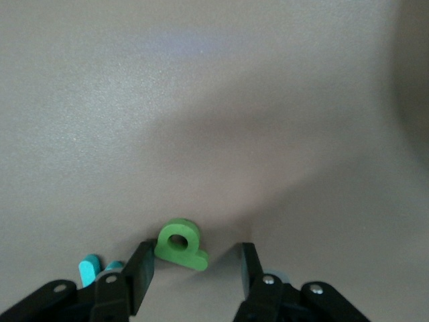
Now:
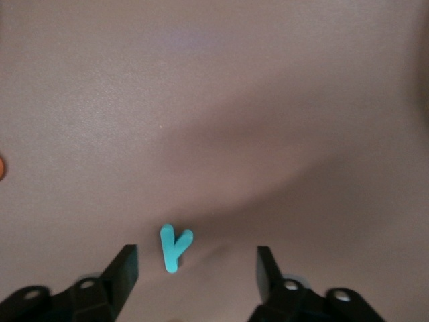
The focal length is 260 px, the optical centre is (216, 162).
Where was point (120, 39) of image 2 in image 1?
[18, 30]
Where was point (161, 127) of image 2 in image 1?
[75, 139]
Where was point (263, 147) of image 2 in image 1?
[201, 163]
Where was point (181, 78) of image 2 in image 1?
[97, 79]
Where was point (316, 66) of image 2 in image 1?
[264, 61]
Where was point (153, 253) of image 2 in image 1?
hidden
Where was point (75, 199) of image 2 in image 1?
out of view
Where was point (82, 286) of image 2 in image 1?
on the gripper
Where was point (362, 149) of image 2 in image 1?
[326, 165]
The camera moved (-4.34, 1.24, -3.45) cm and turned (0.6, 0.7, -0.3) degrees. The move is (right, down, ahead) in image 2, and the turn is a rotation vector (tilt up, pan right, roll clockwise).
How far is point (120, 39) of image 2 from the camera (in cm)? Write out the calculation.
Same point in image 1: (18, 30)
Lens distortion: small
Corrected for the turn = (18, 30) rotated by (-0.6, -0.7, 0.3) degrees = (15, 31)
Disparity in x = 15 - 120 = -105 px
Pixels from centre = 15 - 216 = -201 px
Depth = (focal length × move right - pixels from centre × move ahead) / disparity = (260 × (-4.34) - (-201) × (-3.45)) / (-105) = (-1128.4 - 693.45) / (-105) = -1821.85 / (-105) = 17.4 cm
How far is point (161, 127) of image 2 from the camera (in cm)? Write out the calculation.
Same point in image 1: (75, 139)
Lens distortion: small
Corrected for the turn = (75, 139) rotated by (-0.6, -0.7, 0.3) degrees = (71, 141)
Disparity in x = 71 - 161 = -90 px
Pixels from centre = 71 - 216 = -145 px
Depth = (focal length × move right - pixels from centre × move ahead) / disparity = (260 × (-4.34) - (-145) × (-3.45)) / (-90) = (-1128.4 - 500.25) / (-90) = -1628.65 / (-90) = 18.1 cm
